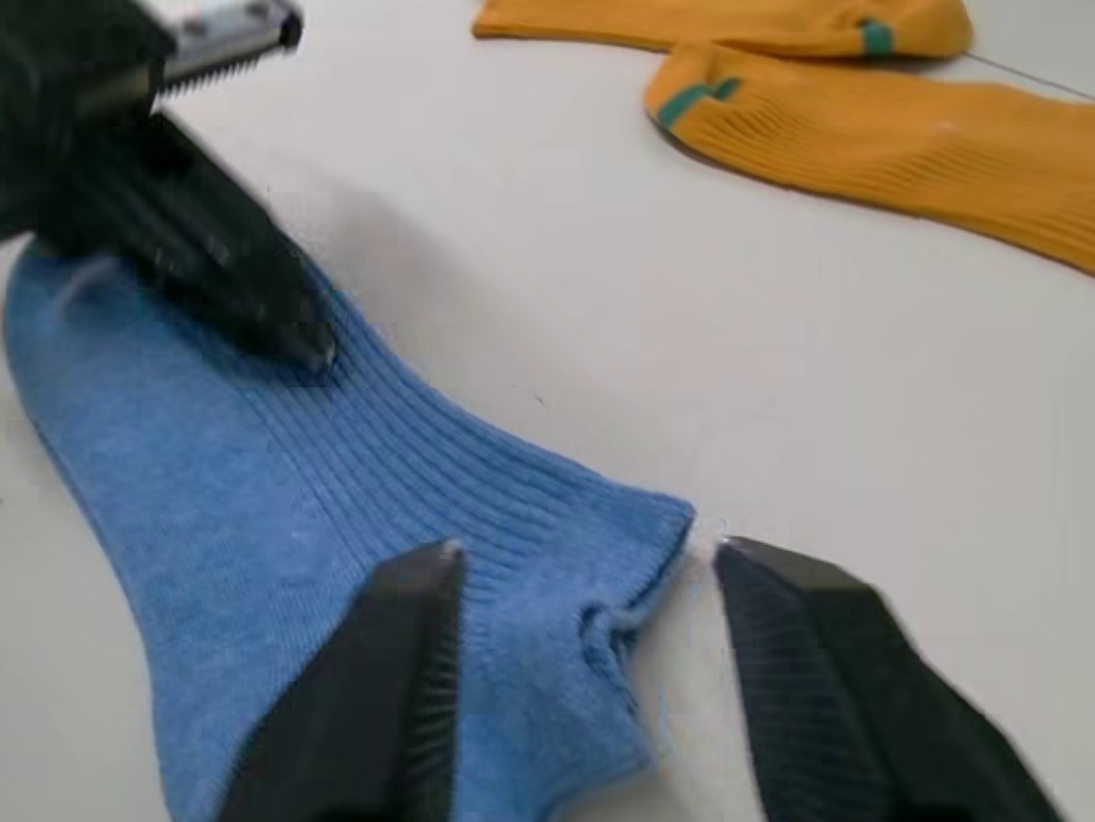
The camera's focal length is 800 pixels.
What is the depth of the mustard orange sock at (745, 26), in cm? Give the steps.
Actual size ≈ 18.9 cm
Endpoints: (476, 26), (969, 26)
Size in the image = 969 - 476 = 493 px
Depth = focal length * actual size / size in the image = 800 * 18.9 / 493 = 30.7 cm
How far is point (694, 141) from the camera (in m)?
0.251
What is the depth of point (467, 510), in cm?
15.9
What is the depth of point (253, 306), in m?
0.178
